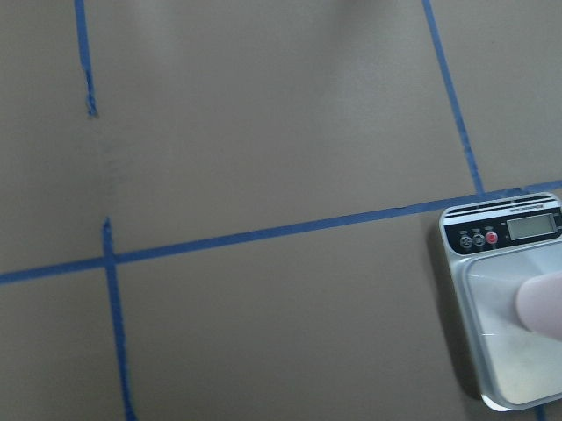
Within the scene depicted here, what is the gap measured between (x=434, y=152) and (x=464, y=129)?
0.159 ft

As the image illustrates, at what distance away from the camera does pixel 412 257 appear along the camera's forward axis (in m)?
0.434

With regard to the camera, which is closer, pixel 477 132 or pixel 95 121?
pixel 95 121

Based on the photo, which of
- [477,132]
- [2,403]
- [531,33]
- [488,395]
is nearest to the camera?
[2,403]

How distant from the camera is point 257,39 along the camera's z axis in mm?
458

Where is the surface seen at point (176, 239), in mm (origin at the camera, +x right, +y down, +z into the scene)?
(-105, 26, 407)

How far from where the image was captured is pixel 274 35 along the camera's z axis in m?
0.461

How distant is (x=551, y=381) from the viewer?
1.288 feet

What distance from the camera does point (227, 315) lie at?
400mm

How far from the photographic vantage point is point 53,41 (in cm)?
42.8

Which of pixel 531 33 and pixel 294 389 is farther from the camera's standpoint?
pixel 531 33

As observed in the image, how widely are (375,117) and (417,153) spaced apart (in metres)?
0.061

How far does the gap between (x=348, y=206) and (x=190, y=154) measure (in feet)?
0.573

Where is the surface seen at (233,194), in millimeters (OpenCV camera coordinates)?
(-50, -19, 423)

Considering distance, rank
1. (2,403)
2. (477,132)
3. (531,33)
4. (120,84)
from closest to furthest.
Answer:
1. (2,403)
2. (120,84)
3. (477,132)
4. (531,33)

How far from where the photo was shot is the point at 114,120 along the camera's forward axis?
42.1 centimetres

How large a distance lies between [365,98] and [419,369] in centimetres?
29.5

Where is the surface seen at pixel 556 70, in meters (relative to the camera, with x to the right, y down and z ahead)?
(0.339, -0.176, 0.501)

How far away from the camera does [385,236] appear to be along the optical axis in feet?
1.426

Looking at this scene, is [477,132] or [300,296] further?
[477,132]

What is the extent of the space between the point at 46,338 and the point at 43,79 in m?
0.260

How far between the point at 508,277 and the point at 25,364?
1.536 ft

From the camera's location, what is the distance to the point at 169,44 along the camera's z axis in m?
0.443
